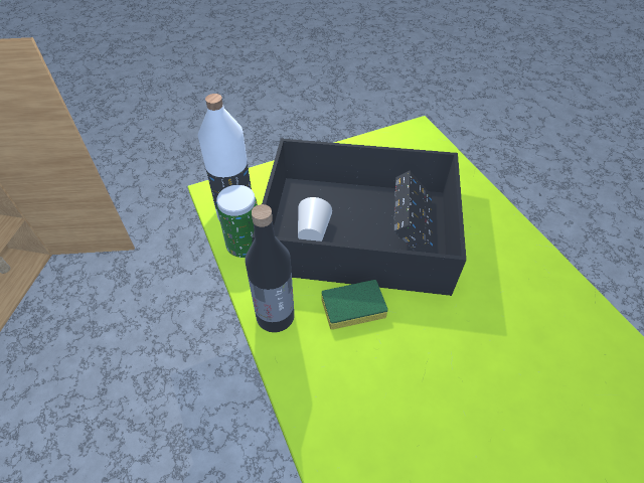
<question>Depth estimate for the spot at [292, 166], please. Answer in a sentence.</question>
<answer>Its depth is about 1133 mm.</answer>
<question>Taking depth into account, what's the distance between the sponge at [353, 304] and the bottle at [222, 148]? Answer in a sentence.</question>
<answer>That's roughly 391 mm.</answer>
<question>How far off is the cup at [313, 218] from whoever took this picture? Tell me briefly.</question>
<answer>Somewhere near 989 mm.</answer>
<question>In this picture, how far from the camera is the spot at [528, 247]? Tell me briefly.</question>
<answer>1039 mm or so.</answer>
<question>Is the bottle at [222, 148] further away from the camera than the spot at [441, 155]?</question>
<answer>No</answer>
